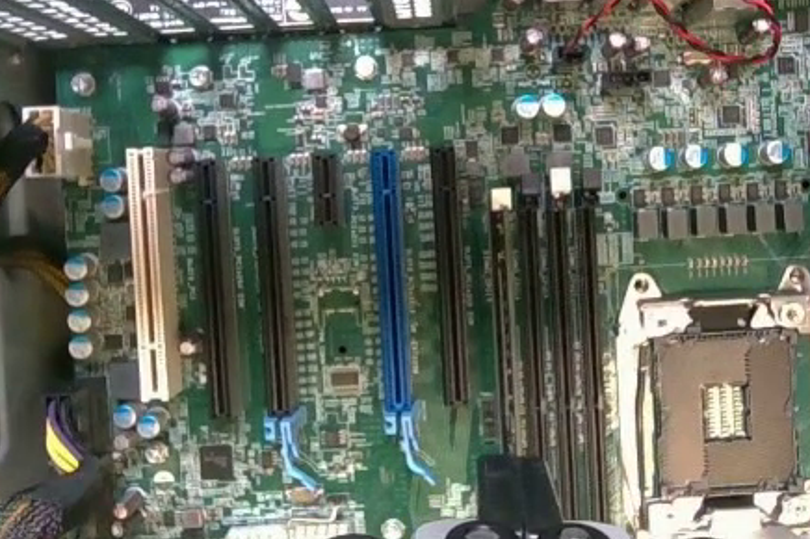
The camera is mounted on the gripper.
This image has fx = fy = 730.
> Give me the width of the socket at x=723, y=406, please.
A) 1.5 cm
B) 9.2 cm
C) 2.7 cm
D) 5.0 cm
D) 5.0 cm
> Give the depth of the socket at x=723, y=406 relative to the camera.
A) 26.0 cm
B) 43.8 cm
A) 26.0 cm
